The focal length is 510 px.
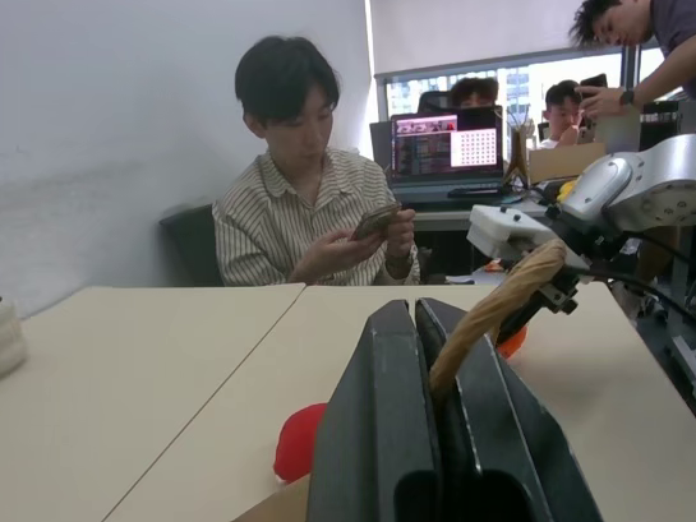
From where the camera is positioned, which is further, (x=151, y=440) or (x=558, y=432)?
(x=151, y=440)

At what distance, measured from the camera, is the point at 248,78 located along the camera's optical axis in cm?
94.6

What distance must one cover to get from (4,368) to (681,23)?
4.838 ft

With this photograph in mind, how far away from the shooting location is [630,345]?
0.50 metres

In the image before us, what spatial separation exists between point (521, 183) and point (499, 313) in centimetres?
129.1

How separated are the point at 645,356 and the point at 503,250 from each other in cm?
19.8

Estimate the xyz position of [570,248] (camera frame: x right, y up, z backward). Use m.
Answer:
(0.179, 0.010, -0.405)

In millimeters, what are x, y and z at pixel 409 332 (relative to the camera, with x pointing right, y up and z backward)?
(9, -11, -76)

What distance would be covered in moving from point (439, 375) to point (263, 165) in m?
0.99

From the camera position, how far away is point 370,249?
36.38 inches

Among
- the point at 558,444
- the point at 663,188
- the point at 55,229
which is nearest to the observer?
the point at 558,444

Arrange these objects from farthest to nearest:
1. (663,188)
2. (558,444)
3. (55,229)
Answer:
1. (55,229)
2. (663,188)
3. (558,444)

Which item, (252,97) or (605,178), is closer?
(605,178)

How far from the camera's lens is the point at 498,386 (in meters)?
0.07

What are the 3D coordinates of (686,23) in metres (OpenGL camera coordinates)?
(0.771, 0.543, -1.144)

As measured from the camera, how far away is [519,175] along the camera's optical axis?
127.6 cm

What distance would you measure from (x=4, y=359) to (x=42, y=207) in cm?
35.0

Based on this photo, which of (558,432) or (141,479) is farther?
(141,479)

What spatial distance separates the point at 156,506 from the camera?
379 mm

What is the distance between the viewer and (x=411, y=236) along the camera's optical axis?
91.9 cm

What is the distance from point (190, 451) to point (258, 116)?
68.4cm

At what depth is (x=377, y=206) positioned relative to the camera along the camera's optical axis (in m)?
1.09

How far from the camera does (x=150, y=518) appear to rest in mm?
366
